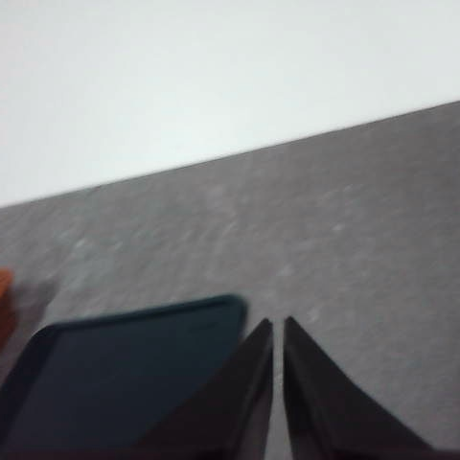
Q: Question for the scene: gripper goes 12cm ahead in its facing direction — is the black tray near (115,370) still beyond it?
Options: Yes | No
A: Yes
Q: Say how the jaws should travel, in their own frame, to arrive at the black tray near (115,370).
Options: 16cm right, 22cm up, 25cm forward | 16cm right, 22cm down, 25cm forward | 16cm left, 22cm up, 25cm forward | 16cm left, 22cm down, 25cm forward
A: 16cm left, 22cm down, 25cm forward
